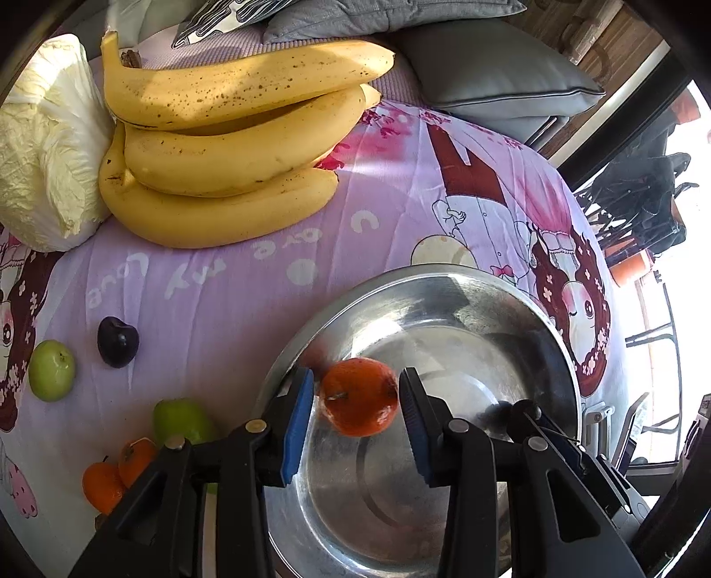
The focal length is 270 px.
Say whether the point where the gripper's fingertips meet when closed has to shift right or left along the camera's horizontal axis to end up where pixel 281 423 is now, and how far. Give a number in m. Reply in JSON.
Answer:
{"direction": "left", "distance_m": 0.023}

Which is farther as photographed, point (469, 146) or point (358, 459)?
point (469, 146)

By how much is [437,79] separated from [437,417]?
405 mm

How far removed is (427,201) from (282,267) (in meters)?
0.132

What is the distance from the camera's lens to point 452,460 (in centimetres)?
6.7

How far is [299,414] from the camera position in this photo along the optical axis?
90 mm

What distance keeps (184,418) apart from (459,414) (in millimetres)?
164

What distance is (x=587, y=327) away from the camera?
212mm

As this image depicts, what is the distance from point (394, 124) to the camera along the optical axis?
9.43 inches

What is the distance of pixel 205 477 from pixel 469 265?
0.205 meters

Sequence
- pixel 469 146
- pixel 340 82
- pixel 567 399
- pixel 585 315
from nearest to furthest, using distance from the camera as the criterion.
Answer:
pixel 340 82, pixel 567 399, pixel 585 315, pixel 469 146

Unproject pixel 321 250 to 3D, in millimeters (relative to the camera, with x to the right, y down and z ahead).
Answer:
(-22, -36, 173)

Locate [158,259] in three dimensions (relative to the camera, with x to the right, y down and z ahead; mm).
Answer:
(-130, -31, 145)

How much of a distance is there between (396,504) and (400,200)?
0.716ft

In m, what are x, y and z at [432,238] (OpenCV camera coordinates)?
(0.059, -0.051, 0.196)

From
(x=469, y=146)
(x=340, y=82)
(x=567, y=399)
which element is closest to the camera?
(x=340, y=82)

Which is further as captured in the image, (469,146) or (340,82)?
(469,146)

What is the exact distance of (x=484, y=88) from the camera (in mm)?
248

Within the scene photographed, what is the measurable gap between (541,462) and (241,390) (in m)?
0.142

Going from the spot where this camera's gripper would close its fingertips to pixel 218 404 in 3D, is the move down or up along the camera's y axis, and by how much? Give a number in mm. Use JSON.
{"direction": "down", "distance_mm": 20}

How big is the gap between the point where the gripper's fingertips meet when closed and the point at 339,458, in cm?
5.4

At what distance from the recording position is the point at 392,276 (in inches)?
5.70

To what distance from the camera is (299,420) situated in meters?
0.087

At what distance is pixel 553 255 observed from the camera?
0.759ft

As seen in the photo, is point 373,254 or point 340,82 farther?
point 373,254

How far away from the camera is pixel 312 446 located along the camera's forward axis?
137 millimetres

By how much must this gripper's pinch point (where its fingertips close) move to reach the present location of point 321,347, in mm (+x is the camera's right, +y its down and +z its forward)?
(-16, -15, 2)
